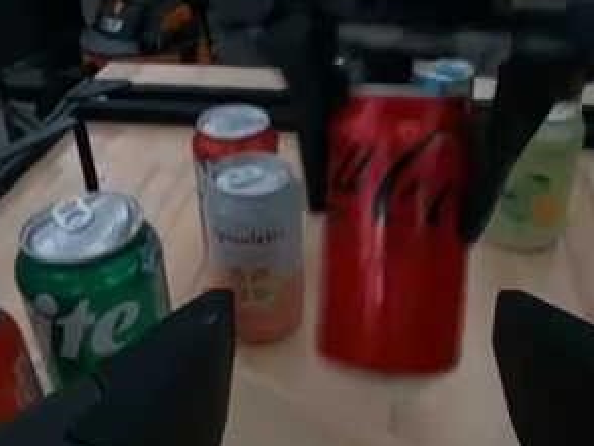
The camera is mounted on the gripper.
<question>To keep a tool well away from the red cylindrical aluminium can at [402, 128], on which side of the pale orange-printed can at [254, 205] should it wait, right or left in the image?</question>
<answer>left</answer>
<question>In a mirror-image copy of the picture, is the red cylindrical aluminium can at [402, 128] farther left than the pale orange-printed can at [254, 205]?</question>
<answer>yes</answer>
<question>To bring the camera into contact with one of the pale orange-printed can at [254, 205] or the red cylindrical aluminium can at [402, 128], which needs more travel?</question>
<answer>the pale orange-printed can</answer>
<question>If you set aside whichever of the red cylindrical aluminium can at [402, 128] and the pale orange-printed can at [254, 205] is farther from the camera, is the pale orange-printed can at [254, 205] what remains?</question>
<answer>no</answer>
